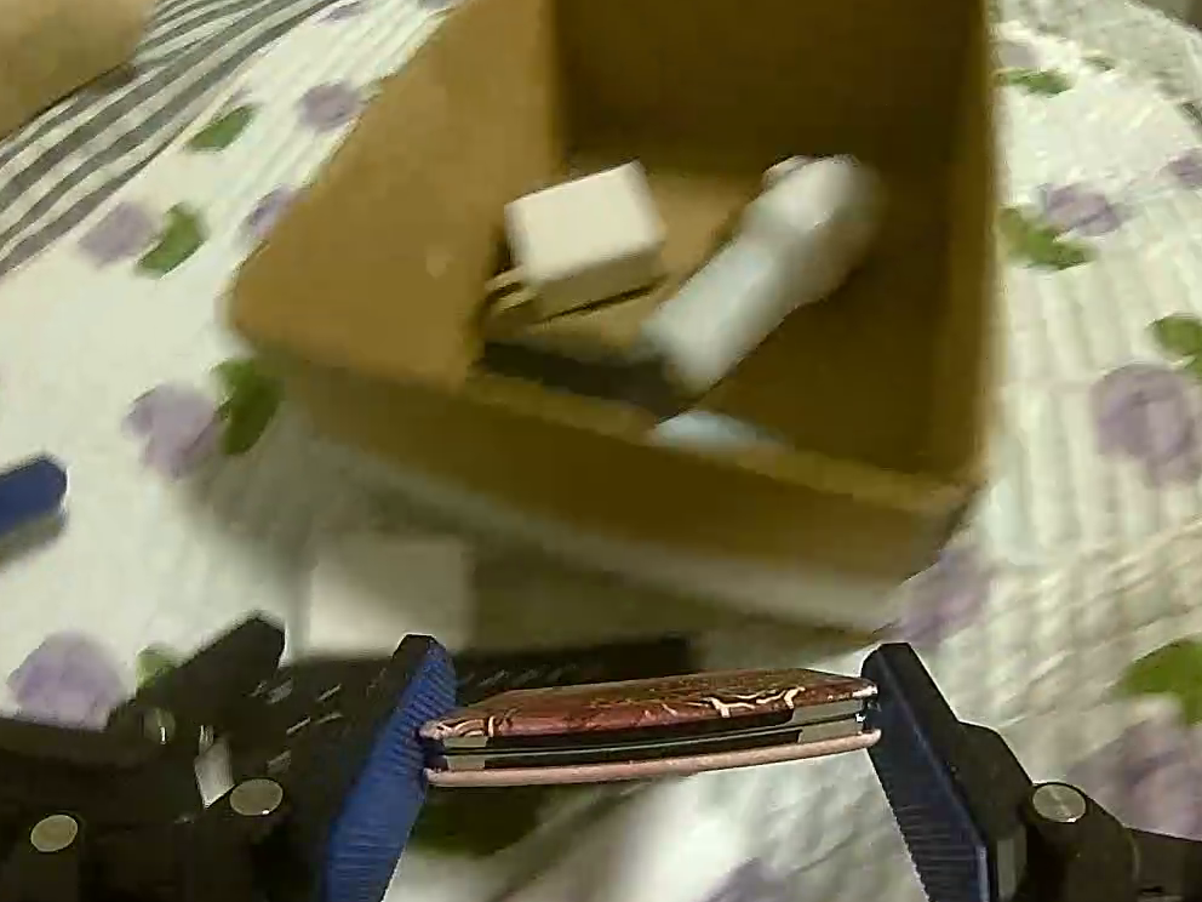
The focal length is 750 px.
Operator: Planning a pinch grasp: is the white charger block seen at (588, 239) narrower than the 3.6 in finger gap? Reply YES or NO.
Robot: YES
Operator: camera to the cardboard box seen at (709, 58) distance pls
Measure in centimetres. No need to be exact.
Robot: 29 cm
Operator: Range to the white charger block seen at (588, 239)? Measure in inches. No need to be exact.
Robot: 11 in
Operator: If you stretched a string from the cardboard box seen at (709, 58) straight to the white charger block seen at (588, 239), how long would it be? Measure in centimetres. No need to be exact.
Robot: 10 cm
